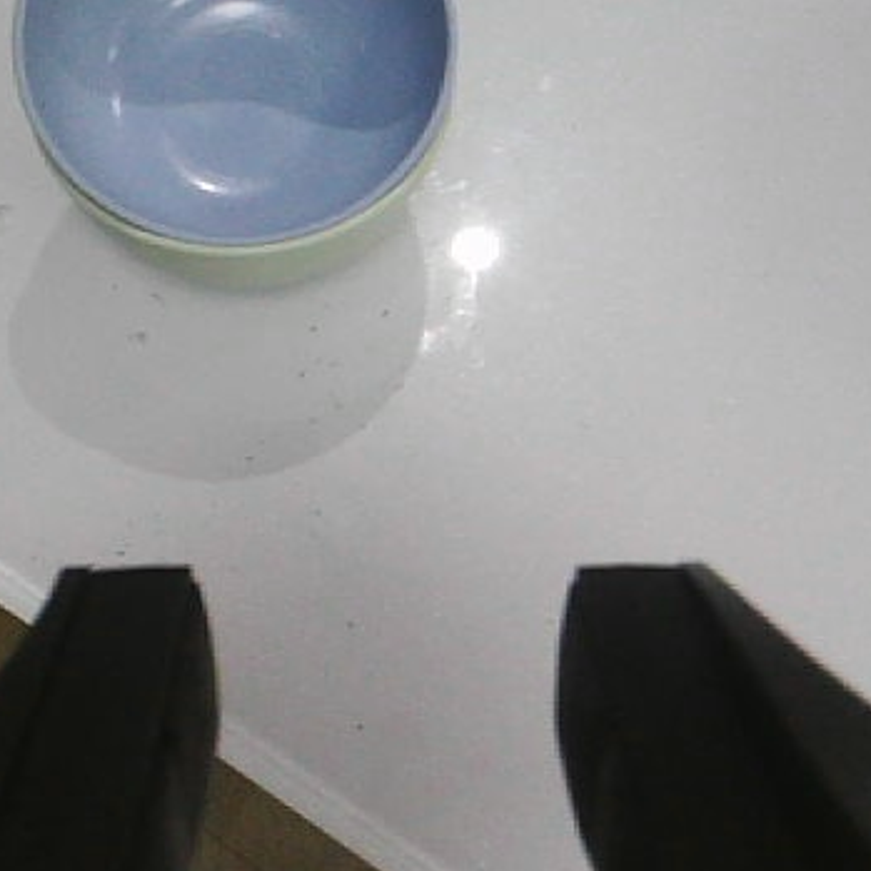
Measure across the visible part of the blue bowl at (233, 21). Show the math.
Actual span: about 13.3 cm
Edges: (16, 44), (450, 44)
Apparent span = 450 - 16 = 434 px
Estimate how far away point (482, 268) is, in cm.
42.7
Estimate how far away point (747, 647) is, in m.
0.095
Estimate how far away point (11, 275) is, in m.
0.424
